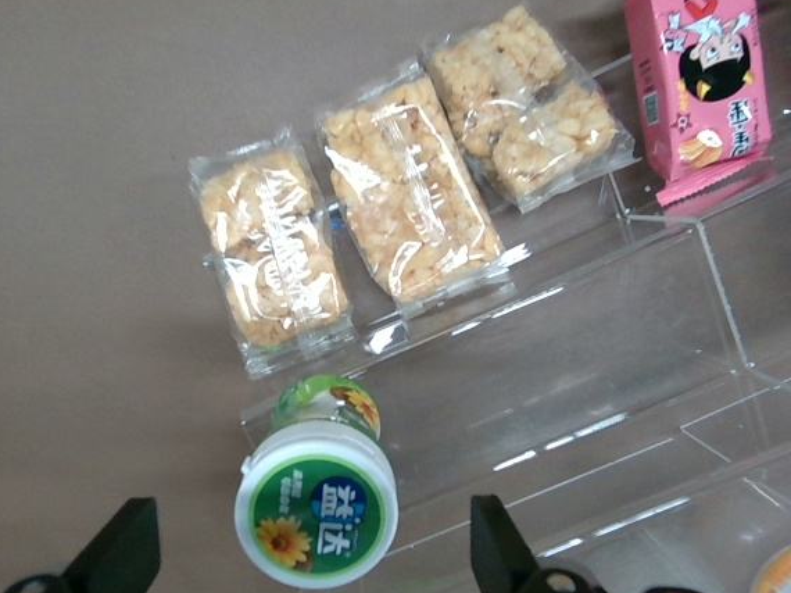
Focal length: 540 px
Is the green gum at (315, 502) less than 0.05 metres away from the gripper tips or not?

Yes

